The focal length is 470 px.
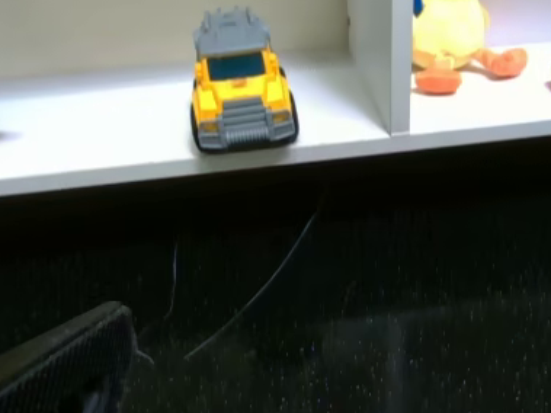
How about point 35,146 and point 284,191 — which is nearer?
point 35,146

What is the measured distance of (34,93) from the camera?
0.424 meters

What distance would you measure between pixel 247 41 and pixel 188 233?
0.183 m

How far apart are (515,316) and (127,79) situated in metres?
0.365

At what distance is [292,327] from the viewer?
0.988 ft

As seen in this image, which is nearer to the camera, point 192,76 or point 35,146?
point 35,146

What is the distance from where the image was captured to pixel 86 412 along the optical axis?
0.092 m

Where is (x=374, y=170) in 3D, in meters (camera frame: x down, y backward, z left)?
(-0.034, -0.446, -0.096)

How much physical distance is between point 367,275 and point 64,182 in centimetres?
20.6

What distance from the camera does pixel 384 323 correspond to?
0.961 ft

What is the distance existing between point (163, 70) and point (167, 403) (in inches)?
11.40

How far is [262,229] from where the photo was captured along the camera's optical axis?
0.392 metres

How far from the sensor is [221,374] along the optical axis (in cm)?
27.9

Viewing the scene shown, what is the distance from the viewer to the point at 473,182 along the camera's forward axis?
0.413 metres

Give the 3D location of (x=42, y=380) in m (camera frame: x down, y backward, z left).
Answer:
(0.027, -0.077, 0.035)

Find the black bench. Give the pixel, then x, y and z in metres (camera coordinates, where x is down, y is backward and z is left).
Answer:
(457,266), at (0.043, -0.325, -0.130)

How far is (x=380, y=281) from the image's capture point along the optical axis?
12.78 inches

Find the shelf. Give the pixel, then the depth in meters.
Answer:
[93, 135], 0.343 meters

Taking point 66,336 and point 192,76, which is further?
point 192,76
